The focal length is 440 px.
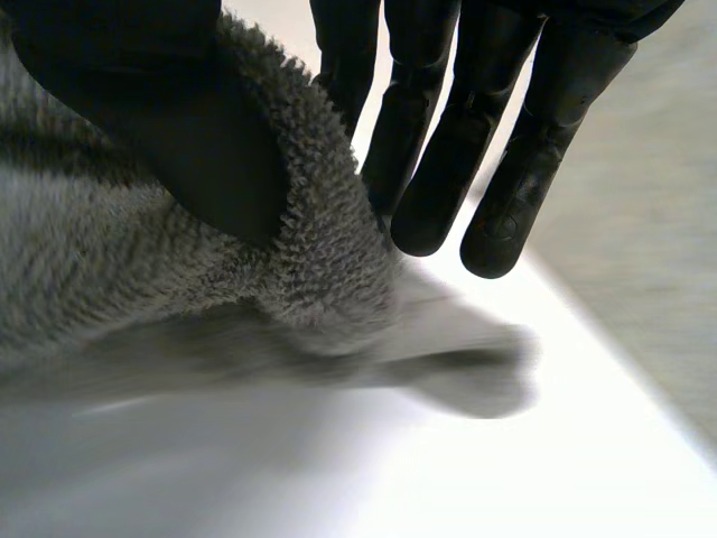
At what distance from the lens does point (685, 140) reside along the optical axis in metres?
0.615

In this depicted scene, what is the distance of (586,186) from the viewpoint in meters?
0.709

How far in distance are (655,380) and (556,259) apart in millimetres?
227

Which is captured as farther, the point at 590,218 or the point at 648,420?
the point at 590,218

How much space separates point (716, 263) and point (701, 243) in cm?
3.1

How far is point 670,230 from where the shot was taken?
0.603 meters

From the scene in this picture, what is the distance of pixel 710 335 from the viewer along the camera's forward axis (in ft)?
1.787

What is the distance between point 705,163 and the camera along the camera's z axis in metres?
0.590

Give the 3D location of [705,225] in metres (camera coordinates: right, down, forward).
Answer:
(0.461, -0.052, 0.574)

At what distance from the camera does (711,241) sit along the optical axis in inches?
22.25

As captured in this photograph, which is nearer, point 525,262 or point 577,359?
point 577,359

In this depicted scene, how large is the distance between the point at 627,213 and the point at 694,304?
0.157m

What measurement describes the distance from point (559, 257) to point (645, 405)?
272mm

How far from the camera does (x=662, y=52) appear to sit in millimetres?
664

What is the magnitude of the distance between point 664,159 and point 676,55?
164mm

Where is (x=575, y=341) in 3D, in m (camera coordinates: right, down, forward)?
(0.272, 0.093, 0.540)

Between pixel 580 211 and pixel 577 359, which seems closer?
pixel 577 359

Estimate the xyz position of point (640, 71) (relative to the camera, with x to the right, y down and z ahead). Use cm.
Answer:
(44.7, -30.4, 68.3)

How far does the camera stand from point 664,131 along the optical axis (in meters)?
0.637

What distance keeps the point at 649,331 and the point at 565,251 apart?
17.2 cm

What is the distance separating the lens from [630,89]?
0.689 meters
